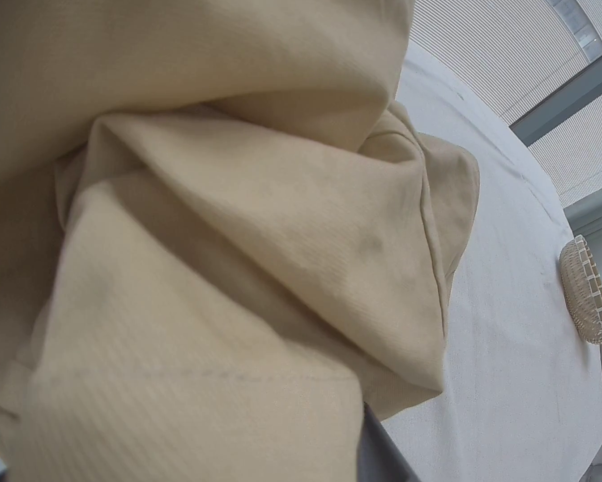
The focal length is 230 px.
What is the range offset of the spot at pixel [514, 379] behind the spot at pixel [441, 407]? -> 35mm
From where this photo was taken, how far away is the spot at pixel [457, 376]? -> 132mm
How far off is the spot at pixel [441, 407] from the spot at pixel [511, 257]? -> 250mm
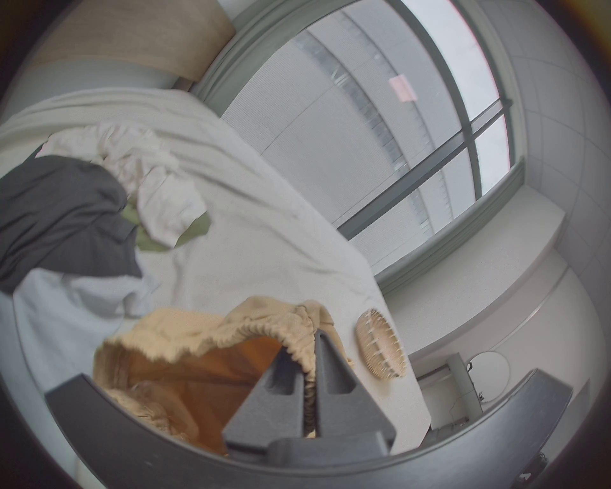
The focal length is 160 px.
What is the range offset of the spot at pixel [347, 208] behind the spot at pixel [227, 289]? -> 1134mm
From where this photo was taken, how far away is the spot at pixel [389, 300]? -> 1798mm
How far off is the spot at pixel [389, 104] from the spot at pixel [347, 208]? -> 914mm
